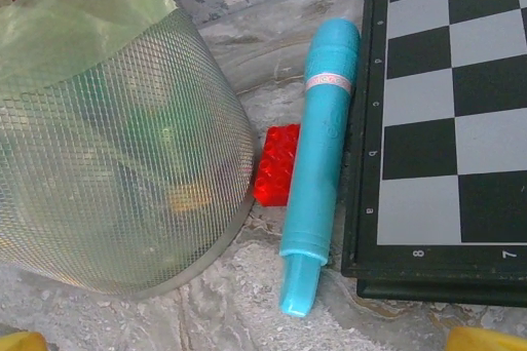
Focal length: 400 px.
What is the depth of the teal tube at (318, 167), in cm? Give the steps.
True size ≈ 3.1 cm
Opposite edges: (295, 164), (339, 170)
Size in the image = √((339 − 295)² + (170 − 164)²) = 44 px
Distance from the camera = focal length × true size ÷ size in the image = 400 × 3.1 ÷ 44 = 28.2 cm
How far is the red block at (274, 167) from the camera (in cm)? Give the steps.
True size ≈ 6.5 cm
Opposite edges: (268, 205), (282, 126)
Size in the image = √((282 − 268)² + (205 − 126)²) = 80 px
Distance from the camera = focal length × true size ÷ size in the image = 400 × 6.5 ÷ 80 = 32.5 cm
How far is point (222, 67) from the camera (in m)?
0.433
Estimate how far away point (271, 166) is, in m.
0.307
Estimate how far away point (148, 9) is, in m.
0.195
